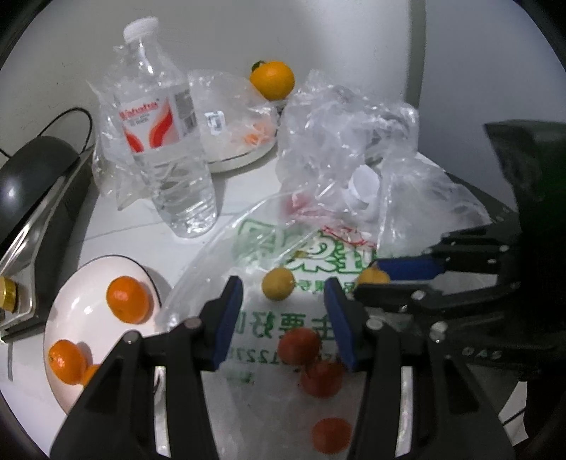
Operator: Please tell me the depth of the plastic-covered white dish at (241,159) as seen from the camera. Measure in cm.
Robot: 28.2 cm, roughly.
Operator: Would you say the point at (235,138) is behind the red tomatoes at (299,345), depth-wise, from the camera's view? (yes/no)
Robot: yes
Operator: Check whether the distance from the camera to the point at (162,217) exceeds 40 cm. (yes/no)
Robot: no
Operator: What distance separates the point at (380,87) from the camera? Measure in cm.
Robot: 56.1 cm.
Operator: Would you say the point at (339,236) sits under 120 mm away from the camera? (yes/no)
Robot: no
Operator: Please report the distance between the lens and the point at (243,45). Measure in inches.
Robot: I'd say 14.3 in.
